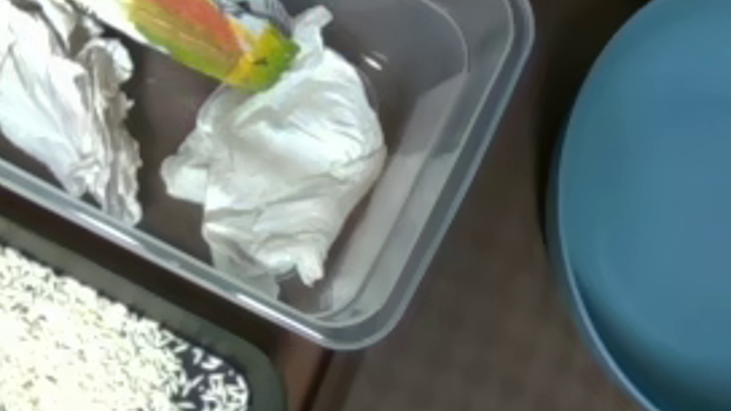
Depth estimate for the spot at pixel (482, 208), please. Use a full sentence.

The distance between the lens and the spot at pixel (482, 208) is 37.7 centimetres.

quick q: the spot at pixel (326, 404) under 20 centimetres from the cam? Reply YES or NO.

NO

What's the depth of the spot at pixel (47, 22) in this frame? Use a full sentence.

The estimated depth of the spot at pixel (47, 22) from the camera is 30.0 centimetres.

Could you figure out which of the spot at pixel (724, 114) and the spot at pixel (251, 232) is farther away? Use a full sentence.

Between the spot at pixel (724, 114) and the spot at pixel (251, 232), the more distant from the lens is the spot at pixel (724, 114).

